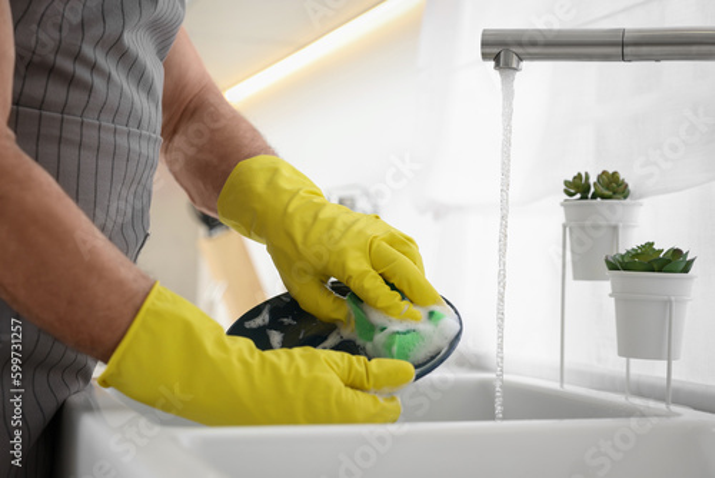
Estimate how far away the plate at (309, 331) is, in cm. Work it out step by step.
Edges: (244, 313), (458, 344)
Actual size ≈ 23.0 cm
Size in the image = √((458 − 244)² + (344 − 313)²) = 216 px
Focal length ≈ 750 px
Depth = focal length × actual size ÷ size in the image = 750 × 23.0 ÷ 216 = 79.9 cm
